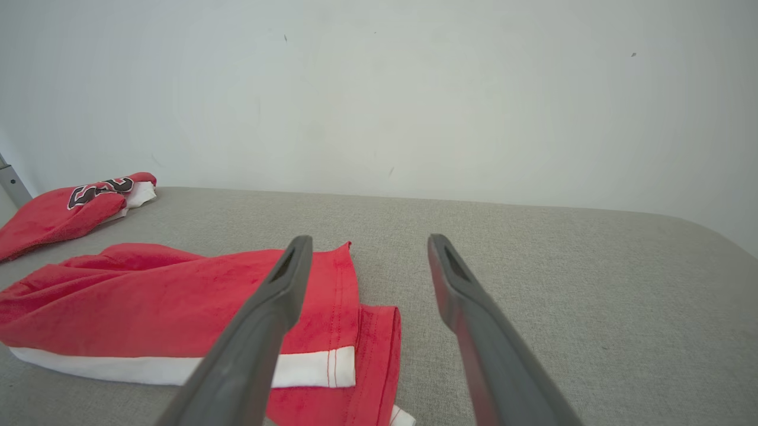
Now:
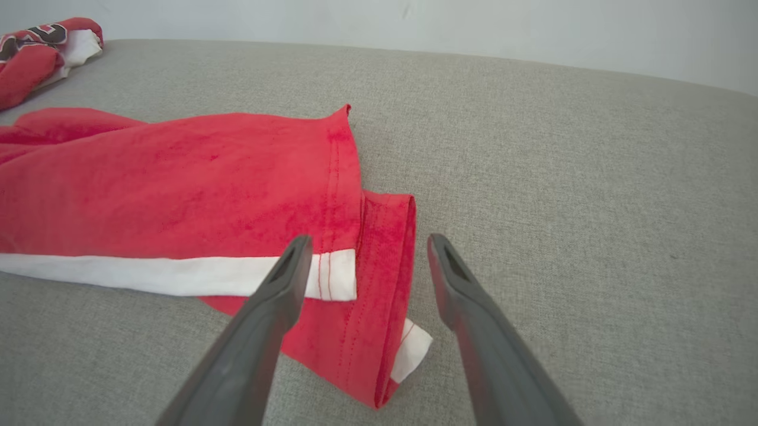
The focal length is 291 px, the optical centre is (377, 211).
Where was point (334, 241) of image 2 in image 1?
[339, 340]
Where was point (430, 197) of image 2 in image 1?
[412, 309]
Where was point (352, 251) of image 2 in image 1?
[352, 347]
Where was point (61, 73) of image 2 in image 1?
[122, 213]
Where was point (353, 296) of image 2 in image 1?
[353, 382]
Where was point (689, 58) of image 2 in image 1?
[616, 191]
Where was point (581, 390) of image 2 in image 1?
out of view
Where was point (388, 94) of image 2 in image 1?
[379, 231]
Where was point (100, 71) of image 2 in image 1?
[153, 212]
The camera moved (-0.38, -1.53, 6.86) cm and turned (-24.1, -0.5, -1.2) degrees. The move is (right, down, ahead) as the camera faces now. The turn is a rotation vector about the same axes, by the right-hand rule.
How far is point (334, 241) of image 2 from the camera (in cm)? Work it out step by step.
Same point in image 1: (339, 340)
Lens distortion: small
Corrected for the turn = (339, 340) rotated by (24.1, 0.5, 1.2) degrees = (344, 209)
Shift in y = 209 - 241 = -32 px
Pixels from centre = 209 - 211 = -2 px
Depth = (focal length × move down - pixels from centre × move ahead) / shift = (291 × (-1.53) - (-2) × 6.86) / (-32) = (-445.23 - (-13.72)) / (-32) = -431.51 / (-32) = 13.5 cm
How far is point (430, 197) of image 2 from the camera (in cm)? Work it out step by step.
Same point in image 1: (412, 309)
Lens distortion: small
Corrected for the turn = (412, 309) rotated by (24.1, 0.5, 1.2) degrees = (412, 184)
Shift in x = 412 - 430 = -18 px
Pixels from centre = 412 - 377 = 35 px
Depth = (focal length × move right - pixels from centre × move ahead) / shift = (291 × (-0.38) - 35 × 6.86) / (-18) = (-110.58 - 240.1) / (-18) = -350.68 / (-18) = 19.5 cm
